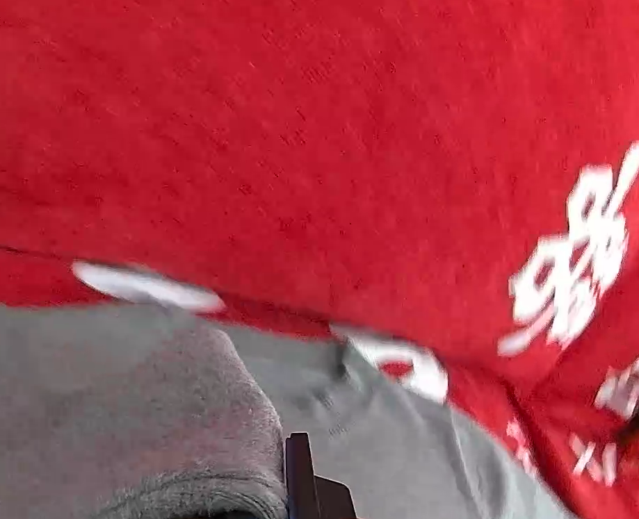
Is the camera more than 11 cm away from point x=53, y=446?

yes

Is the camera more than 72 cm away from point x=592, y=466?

no

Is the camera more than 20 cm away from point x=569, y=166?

yes

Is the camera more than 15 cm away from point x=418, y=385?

yes

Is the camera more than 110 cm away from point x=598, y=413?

no

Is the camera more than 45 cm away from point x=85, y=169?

no

